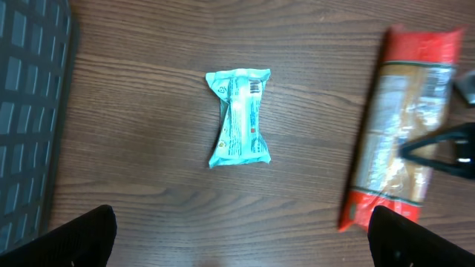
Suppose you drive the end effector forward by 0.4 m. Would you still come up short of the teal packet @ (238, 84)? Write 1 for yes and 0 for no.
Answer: 0
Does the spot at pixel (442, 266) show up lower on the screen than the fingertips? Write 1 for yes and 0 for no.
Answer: 1
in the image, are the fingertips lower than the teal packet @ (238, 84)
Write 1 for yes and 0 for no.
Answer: 1
